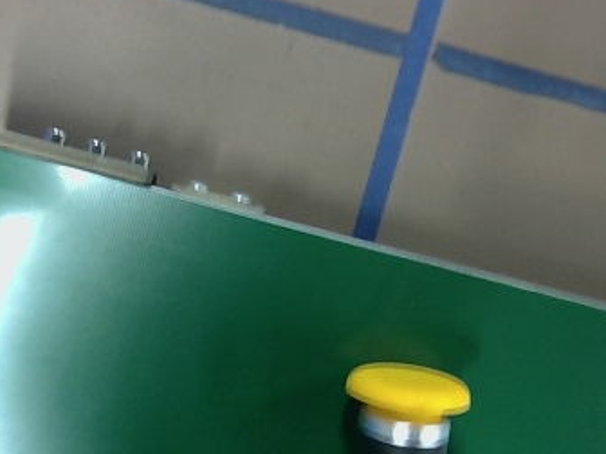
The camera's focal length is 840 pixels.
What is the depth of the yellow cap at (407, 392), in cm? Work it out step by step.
Actual size ≈ 4.2 cm
Edges: (346, 382), (469, 403)
Size in the image = √((469 - 346)² + (403 - 382)²) = 125 px
Distance = focal length · actual size / size in the image = 840 · 4.2 / 125 = 28.2 cm
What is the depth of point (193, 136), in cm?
34.4
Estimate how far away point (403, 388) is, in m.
0.280
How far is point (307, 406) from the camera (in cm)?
29.0
